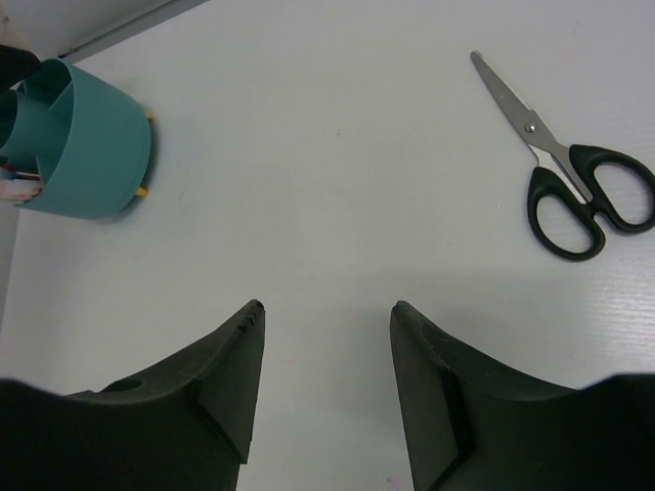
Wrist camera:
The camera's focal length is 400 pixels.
**Question:** Which sits nearest the claw tips: the scissors seen at (569, 181) or the teal organiser cup seen at (74, 130)? Answer in a sentence.
**Answer:** Of the scissors seen at (569, 181) and the teal organiser cup seen at (74, 130), the one the claw is nearest to is the scissors.

